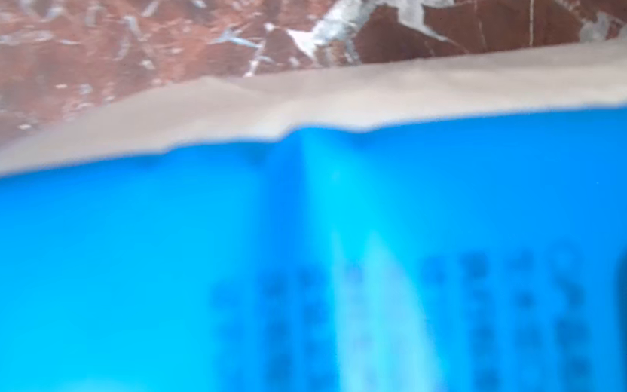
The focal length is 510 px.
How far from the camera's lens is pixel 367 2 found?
0.410 feet

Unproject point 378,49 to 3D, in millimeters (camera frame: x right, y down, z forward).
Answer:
(17, -35, 127)

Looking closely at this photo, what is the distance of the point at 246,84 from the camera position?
141mm

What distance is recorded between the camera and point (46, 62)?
0.508 ft

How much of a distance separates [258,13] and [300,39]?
1.2cm

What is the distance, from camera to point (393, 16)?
4.88 inches

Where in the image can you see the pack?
[376,320]

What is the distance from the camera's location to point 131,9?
144 millimetres

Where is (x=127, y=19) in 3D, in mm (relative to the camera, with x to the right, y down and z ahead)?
(-46, -44, 145)

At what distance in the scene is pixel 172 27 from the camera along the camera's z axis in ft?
0.466

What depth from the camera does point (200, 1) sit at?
13.8 centimetres

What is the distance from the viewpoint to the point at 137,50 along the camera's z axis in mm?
146
